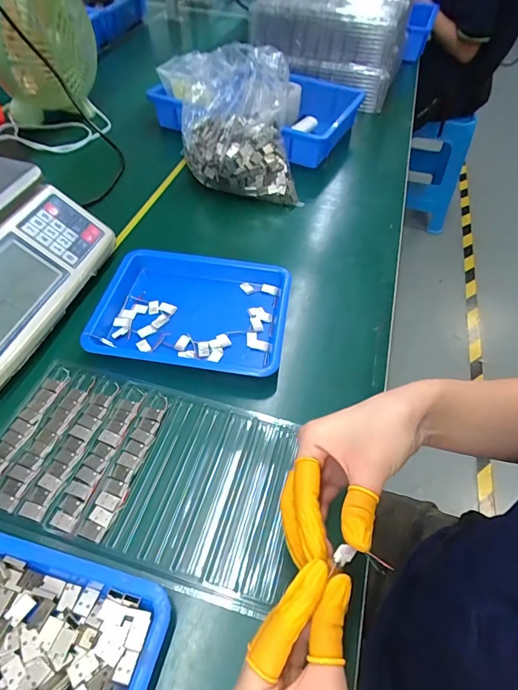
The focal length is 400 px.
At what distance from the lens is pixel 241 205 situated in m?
0.656

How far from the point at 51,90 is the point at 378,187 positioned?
1.973 feet

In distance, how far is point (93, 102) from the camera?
80.6 centimetres

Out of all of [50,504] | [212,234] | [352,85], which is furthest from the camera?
[352,85]

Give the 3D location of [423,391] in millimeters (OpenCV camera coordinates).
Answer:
(119, 34, 292)

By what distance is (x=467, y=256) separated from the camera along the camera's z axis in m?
1.797

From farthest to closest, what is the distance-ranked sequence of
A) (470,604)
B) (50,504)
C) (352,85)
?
(352,85) > (50,504) > (470,604)

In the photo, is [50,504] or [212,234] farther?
[212,234]

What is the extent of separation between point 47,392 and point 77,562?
0.581 feet

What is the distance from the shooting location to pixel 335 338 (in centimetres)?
48.4

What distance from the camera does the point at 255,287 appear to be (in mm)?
526

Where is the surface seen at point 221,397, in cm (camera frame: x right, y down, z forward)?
(-4.0, 5.6, 42.5)

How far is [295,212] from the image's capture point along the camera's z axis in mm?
654

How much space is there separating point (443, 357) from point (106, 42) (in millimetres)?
1821

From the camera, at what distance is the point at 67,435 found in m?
0.381

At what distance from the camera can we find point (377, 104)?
0.866 m

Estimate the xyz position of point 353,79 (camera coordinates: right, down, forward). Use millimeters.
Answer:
(199, -561, 849)

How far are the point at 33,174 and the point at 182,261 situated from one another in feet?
0.662

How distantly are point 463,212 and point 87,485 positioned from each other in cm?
211.1

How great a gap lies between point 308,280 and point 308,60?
60.6 centimetres

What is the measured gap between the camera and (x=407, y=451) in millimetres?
266

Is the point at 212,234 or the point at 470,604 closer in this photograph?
the point at 470,604

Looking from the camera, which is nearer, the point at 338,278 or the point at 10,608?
the point at 10,608
